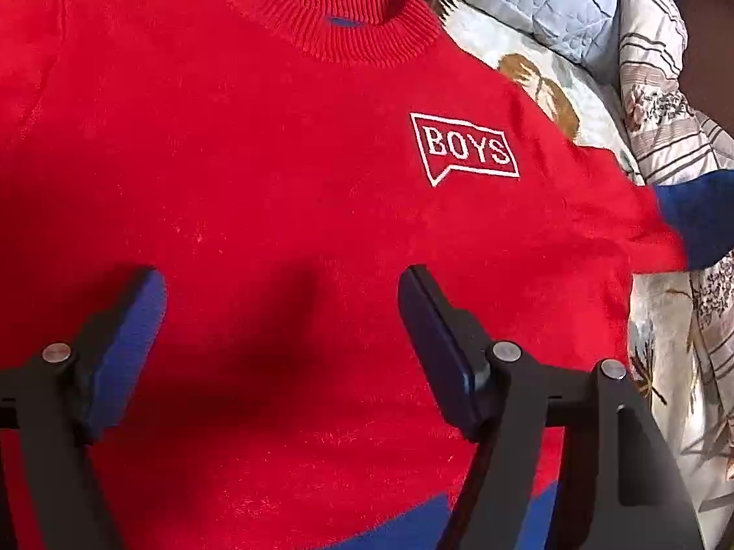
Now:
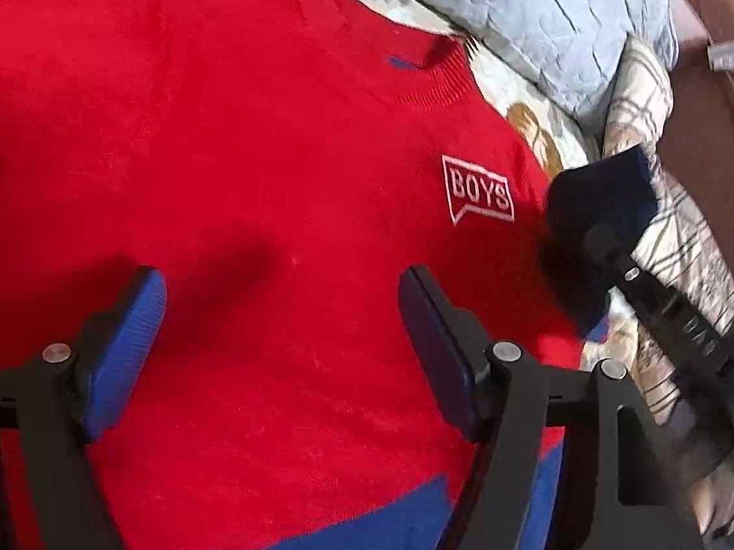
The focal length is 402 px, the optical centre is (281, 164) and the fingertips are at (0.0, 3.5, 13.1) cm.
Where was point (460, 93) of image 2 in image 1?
[426, 43]
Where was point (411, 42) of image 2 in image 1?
[360, 0]
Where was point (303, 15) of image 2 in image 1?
out of view
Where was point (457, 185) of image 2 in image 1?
[435, 143]
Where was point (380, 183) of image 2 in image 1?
[343, 149]
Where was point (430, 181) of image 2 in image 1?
[399, 142]
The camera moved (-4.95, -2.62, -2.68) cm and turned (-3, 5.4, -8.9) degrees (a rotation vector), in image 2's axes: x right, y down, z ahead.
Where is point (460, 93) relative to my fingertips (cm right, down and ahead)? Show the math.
Same point in image 1: (426, 43)
Lens distortion: too large to triangulate
Depth ≈ 28.4 cm
Right of the camera ≈ 13.8 cm
Down from the camera ≈ -5.5 cm
From the fingertips = (right, down, depth) − fingertips = (13.8, -5.5, 28.4) − (0.0, 3.5, 13.1) = (13.8, -9.0, 15.3) cm
Between the fingers? no
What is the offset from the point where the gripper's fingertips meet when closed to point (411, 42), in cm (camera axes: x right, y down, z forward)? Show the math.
Same point in image 1: (360, 0)
Lens distortion: small
With the camera's turn undone = (360, 0) rotated by (3, -5.4, 8.9) degrees = (349, -11)
Shift in x = 349 − 411 = -62 px
Pixels from centre = 349 − 281 = 68 px
Depth = (focal length × move right − pixels from centre × move ahead) ÷ shift = (402 × (-4.95) − 68 × (-2.68)) ÷ (-62) = (-1989.9 − (-182.24)) ÷ (-62) = -1807.66 ÷ (-62) = 29.2 cm
Right of the camera ≈ 10.1 cm
Down from the camera ≈ -9.5 cm
From the fingertips = (right, down, depth) − fingertips = (10.1, -9.5, 29.2) − (0.0, 3.5, 13.1) = (10.1, -13.0, 16.1) cm
Between the fingers? no
